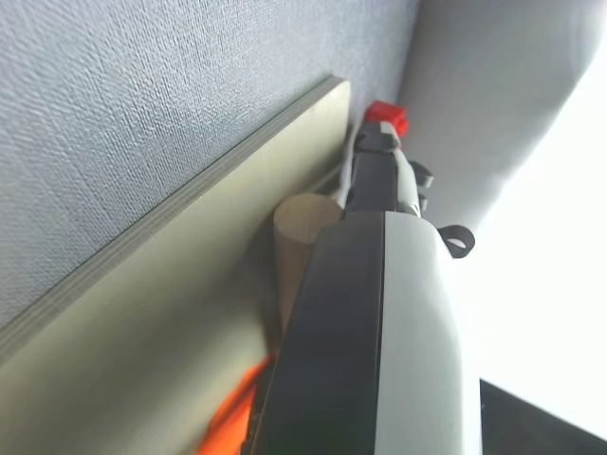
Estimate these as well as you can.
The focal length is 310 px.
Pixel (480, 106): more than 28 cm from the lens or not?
no
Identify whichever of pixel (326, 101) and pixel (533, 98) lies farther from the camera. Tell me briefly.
pixel (533, 98)
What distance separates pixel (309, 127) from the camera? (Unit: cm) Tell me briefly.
Roughly 11.2 cm.
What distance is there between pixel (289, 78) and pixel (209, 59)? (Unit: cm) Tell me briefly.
~3.4 cm
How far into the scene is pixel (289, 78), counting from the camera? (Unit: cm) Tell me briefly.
Roughly 9.8 cm.
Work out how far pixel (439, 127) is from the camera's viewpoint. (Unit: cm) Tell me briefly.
21.4 cm or so.
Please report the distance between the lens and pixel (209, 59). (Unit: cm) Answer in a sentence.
I'd say 7.0 cm.
